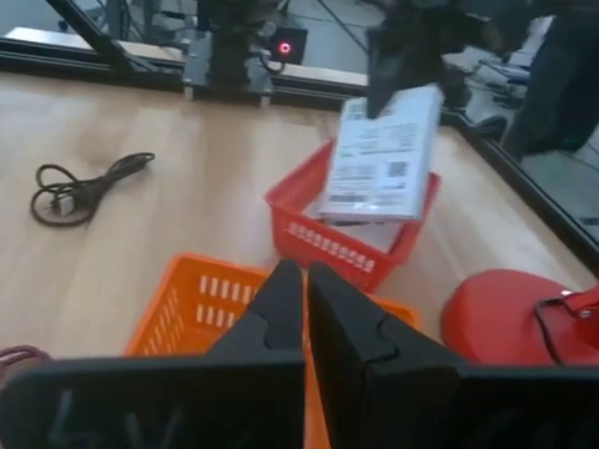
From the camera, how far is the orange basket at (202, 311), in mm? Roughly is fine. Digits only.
267

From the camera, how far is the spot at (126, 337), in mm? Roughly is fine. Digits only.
260

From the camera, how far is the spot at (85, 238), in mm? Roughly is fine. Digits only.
318

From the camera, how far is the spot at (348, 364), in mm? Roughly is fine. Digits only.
71

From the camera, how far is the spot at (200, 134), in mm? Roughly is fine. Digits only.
490

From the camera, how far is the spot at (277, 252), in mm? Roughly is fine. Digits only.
356

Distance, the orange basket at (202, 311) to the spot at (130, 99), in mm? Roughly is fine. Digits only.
375

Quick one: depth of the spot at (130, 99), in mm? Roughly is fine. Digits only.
523

